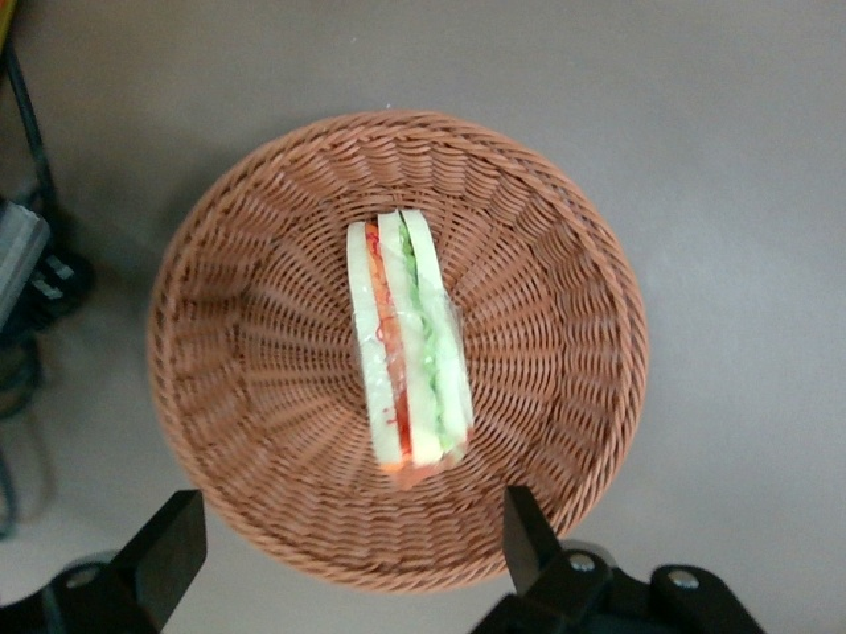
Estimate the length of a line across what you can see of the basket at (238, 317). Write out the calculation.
Actual span ≈ 28.7 cm
Edge pixels: (192, 478), (603, 221)
Span in the image = √((603 - 192)² + (478 - 221)²) = 485 px
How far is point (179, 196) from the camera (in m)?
0.336
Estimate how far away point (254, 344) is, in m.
0.341
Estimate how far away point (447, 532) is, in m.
0.343
